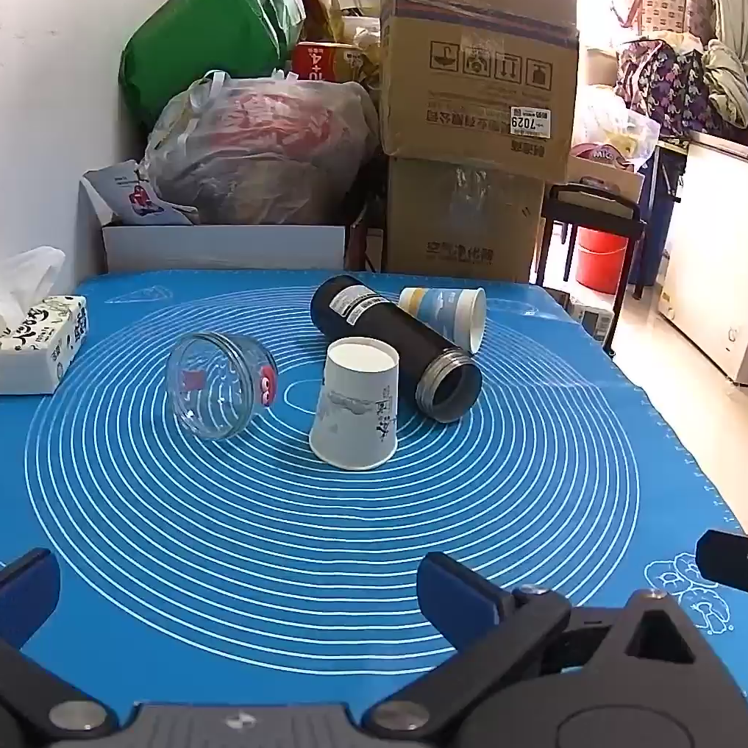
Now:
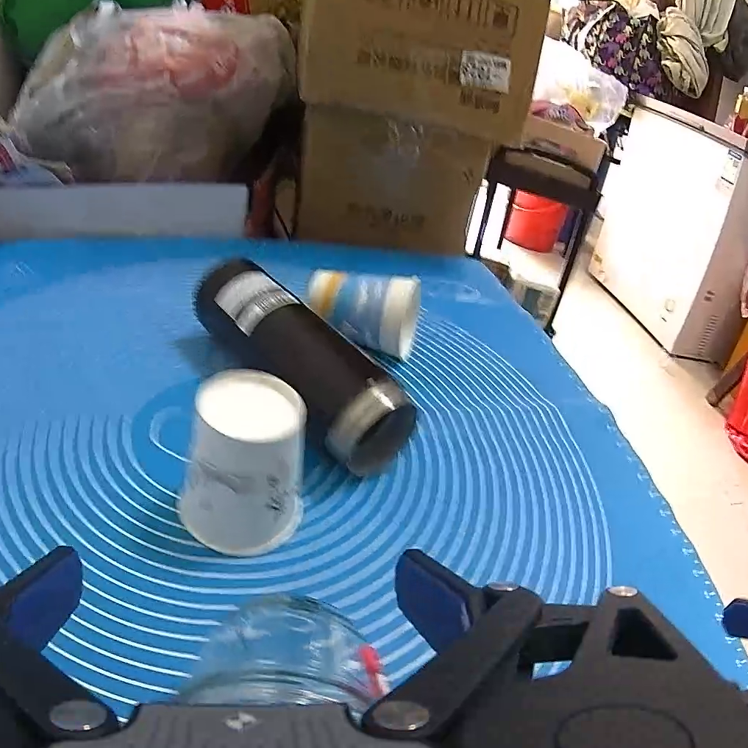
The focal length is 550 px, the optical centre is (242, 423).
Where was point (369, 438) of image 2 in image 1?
[448, 394]
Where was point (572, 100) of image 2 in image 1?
[612, 140]
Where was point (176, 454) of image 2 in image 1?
[303, 409]
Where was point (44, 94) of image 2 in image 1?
[169, 149]
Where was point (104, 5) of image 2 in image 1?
[217, 75]
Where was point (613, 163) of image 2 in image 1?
[675, 202]
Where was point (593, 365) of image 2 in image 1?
[662, 395]
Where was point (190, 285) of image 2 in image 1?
[304, 302]
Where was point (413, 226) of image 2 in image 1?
[484, 259]
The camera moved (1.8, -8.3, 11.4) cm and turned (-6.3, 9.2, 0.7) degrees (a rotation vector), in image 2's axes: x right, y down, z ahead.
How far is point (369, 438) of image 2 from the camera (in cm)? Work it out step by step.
In image 1: (448, 394)
Lens distortion: too large to triangulate
Depth ~ 31.1 cm
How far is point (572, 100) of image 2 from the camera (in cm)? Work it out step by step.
In image 1: (612, 140)
Lens distortion: too large to triangulate
Depth ~ 60.7 cm
